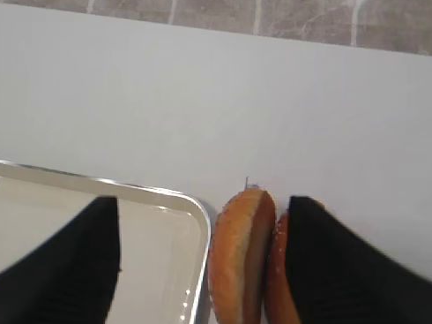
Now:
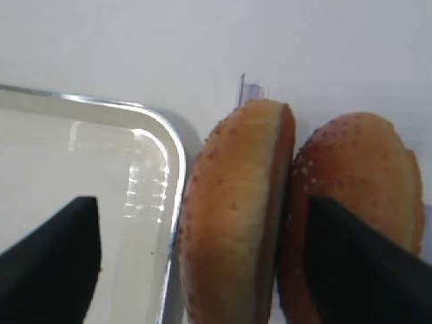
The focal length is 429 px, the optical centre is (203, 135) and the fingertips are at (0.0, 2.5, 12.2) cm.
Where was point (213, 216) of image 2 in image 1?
[225, 238]
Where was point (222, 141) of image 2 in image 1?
[231, 205]
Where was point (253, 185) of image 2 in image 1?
[245, 224]
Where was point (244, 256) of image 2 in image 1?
[239, 254]
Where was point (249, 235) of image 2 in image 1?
[241, 245]
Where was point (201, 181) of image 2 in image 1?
[220, 224]
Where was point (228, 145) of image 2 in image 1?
[234, 206]
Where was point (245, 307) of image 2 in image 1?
[239, 281]
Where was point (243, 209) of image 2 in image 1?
[239, 234]
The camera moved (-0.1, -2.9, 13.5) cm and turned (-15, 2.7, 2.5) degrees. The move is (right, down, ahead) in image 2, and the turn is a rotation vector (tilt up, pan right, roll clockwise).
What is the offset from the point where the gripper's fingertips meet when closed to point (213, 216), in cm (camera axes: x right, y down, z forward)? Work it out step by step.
Same point in image 1: (225, 238)
Lens distortion: small
Without the rotation = (225, 238) rotated by (15, -2.7, -2.5) degrees = (206, 123)
Parallax in y = 123 - 216 = -93 px
Pixels from centre = 123 - 135 = -12 px
Depth = (focal length × move down - pixels from centre × move ahead) / parallax = (429 × (-2.9) - (-12) × 13.5) / (-93) = (-1244.1 - (-162)) / (-93) = -1082.1 / (-93) = 11.6 cm
Right of the camera = (x - centre x) × depth / focal length = (213 - 203) × 11.6 / 429 = 0.3 cm
Down from the camera = (y - centre y) × depth / focal length = (216 - 135) × 11.6 / 429 = 2.2 cm
Offset = (right, down, depth) - fingertips = (0.3, 2.2, 11.6) - (0.0, 2.5, 12.2) = (0.3, -0.3, -0.6) cm
Is that point where the fingertips would close? yes
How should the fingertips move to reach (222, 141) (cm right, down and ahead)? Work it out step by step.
Same point in image 1: (231, 205)
Lens distortion: small
Without the rotation = (231, 205) rotated by (15, -2.7, -2.5) degrees = (211, 91)
Parallax in y = 91 - 141 = -50 px
Pixels from centre = 91 - 135 = -44 px
Depth = (focal length × move down - pixels from centre × move ahead) / parallax = (429 × (-2.9) - (-44) × 13.5) / (-50) = (-1244.1 - (-594)) / (-50) = -650.1 / (-50) = 13.0 cm
Right of the camera = (x - centre x) × depth / focal length = (222 - 203) × 13.0 / 429 = 0.6 cm
Down from the camera = (y - centre y) × depth / focal length = (141 - 135) × 13.0 / 429 = 0.2 cm
Offset = (right, down, depth) - fingertips = (0.6, 0.2, 13.0) - (0.0, 2.5, 12.2) = (0.6, -2.3, 0.8) cm
Is that point where the fingertips would close? no
